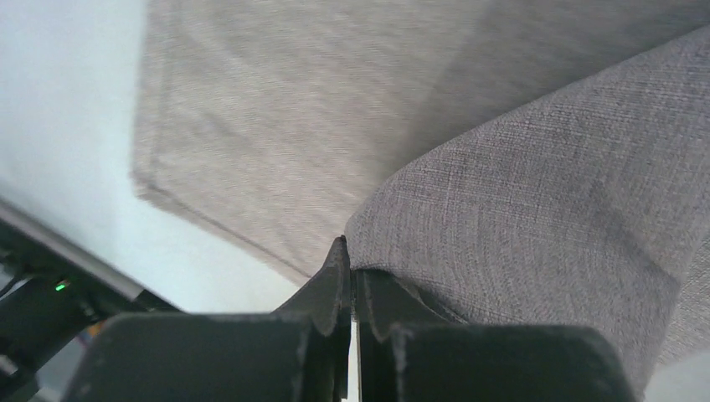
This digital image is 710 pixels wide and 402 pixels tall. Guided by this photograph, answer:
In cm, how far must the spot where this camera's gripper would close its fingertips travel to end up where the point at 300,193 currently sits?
5.4

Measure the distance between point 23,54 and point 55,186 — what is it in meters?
0.103

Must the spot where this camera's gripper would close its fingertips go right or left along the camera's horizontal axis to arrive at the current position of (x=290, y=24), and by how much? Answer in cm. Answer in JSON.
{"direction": "left", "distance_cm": 2.5}

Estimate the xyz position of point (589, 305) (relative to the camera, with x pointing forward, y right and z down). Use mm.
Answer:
(119, 77, 35)

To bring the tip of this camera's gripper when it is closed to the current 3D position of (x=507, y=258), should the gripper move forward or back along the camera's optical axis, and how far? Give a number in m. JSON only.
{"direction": "back", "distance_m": 0.029}

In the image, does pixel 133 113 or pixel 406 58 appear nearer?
pixel 406 58

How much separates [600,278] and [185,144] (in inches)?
7.87

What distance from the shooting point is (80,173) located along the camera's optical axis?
245 millimetres

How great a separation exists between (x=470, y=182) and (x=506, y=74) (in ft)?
0.138

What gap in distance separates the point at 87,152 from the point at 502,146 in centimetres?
24.8

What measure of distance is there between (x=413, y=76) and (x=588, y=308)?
0.102m

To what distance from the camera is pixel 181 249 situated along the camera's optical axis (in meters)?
0.257

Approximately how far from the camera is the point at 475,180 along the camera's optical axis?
12.2 centimetres

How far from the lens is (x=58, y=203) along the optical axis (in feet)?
0.906

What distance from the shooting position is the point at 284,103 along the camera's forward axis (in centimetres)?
16.3

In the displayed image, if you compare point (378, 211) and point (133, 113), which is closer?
point (378, 211)

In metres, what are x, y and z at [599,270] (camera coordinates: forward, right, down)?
(0.118, 0.080, 0.023)

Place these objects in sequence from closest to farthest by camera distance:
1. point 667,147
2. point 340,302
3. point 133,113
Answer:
point 340,302
point 667,147
point 133,113

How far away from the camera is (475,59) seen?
0.422ft

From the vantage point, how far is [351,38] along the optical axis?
0.453ft

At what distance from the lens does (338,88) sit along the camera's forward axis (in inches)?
5.95

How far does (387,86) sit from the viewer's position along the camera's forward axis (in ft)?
0.473

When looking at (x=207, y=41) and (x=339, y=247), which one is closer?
(x=339, y=247)

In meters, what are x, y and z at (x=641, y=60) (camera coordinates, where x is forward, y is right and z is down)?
(0.107, 0.085, -0.042)

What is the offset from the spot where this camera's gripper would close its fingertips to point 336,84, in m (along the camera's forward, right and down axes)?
(0.001, -0.007, -0.066)

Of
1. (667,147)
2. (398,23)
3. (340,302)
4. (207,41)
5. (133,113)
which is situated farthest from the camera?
(133,113)
